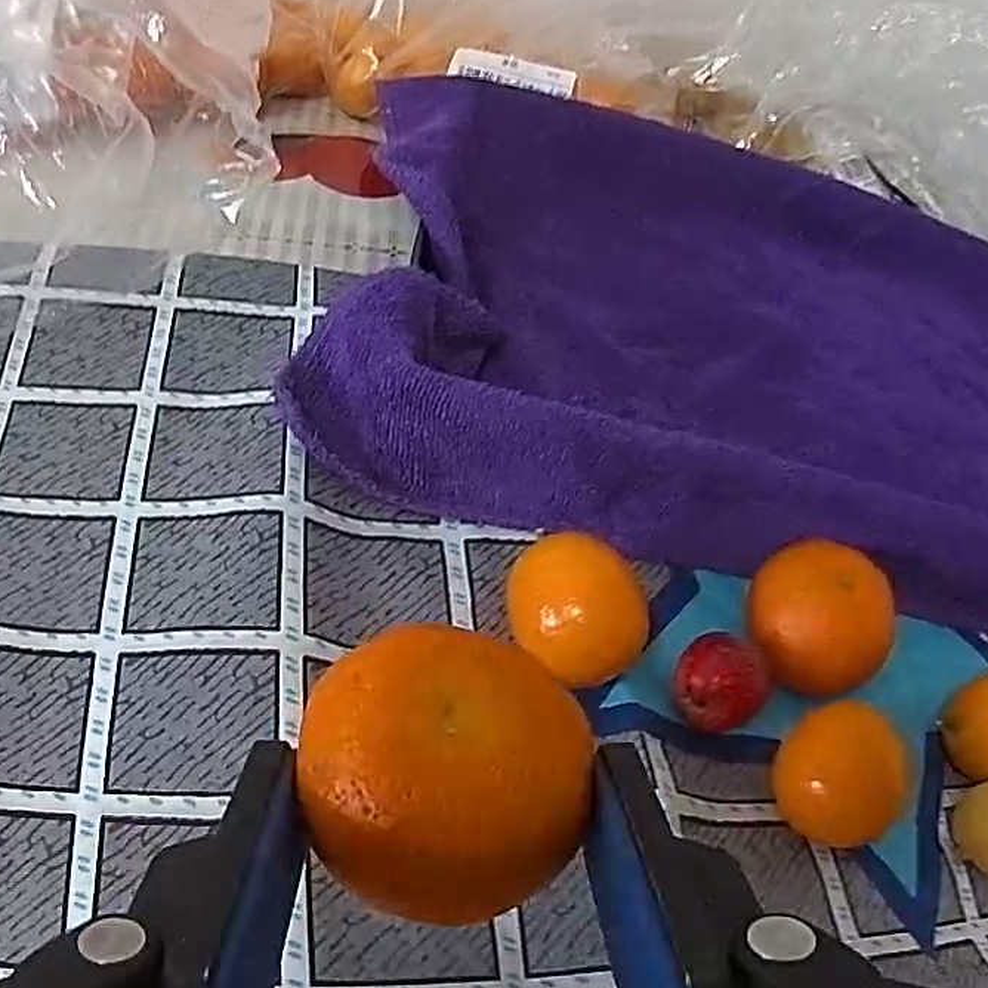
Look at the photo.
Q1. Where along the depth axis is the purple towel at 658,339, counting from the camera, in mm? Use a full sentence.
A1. From the lens, the purple towel at 658,339 is about 297 millimeters away.

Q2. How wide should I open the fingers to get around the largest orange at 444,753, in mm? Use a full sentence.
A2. The largest orange at 444,753 has a width of 36 millimeters.

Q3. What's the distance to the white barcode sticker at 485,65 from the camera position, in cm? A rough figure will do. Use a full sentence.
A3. The white barcode sticker at 485,65 is at a depth of 37 centimeters.

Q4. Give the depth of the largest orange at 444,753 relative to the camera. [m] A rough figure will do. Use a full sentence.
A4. The camera sees the largest orange at 444,753 at a depth of 0.10 meters.

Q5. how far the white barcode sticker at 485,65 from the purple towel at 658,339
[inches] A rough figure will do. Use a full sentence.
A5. The distance separating the white barcode sticker at 485,65 and the purple towel at 658,339 is roughly 7 inches.

